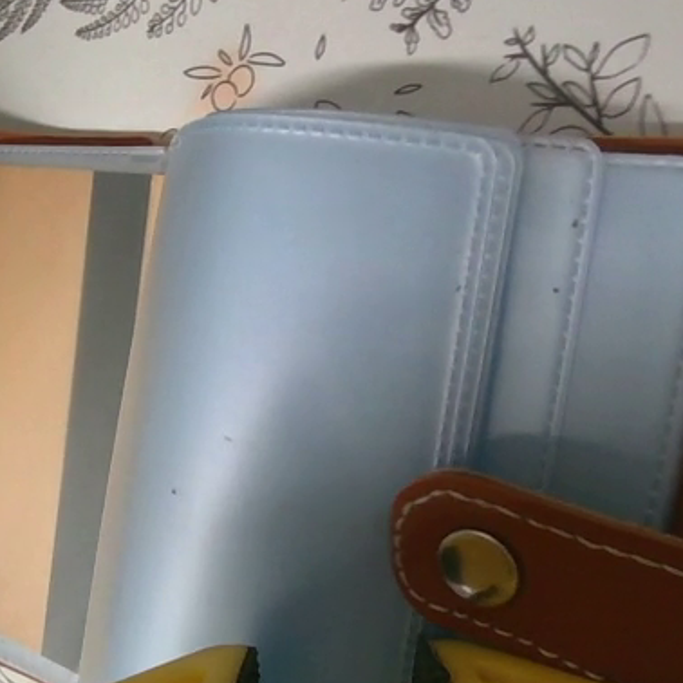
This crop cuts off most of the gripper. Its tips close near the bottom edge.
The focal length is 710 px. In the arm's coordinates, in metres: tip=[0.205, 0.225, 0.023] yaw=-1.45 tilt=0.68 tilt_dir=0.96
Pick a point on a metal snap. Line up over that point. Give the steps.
Metal snap: at (479, 570)
Where the gripper would land: (339, 674)
Error right in the picture ≈ 0.022 m
Error up in the picture ≈ 0.018 m
Picture right, in the arm's axes = (cos(yaw), sin(yaw)) = (cos(-1.45), sin(-1.45)) = (0.121, -0.993)
Picture up, in the arm's axes = (-sin(yaw), cos(yaw)) = (0.993, 0.121)
Move = error right × picture right + error up × picture up = 0.022 × (0.121, -0.993) + 0.018 × (0.993, 0.121) = (0.021, -0.020) m
Goal = tip + move = (0.205, 0.225) + (0.021, -0.020) = (0.226, 0.205) m
Length of the move = √(0.021² + (-0.020)²) = 0.029 m
Lined up before moving (within 0.02 m)? 0.029 ≥ 0.02, so no
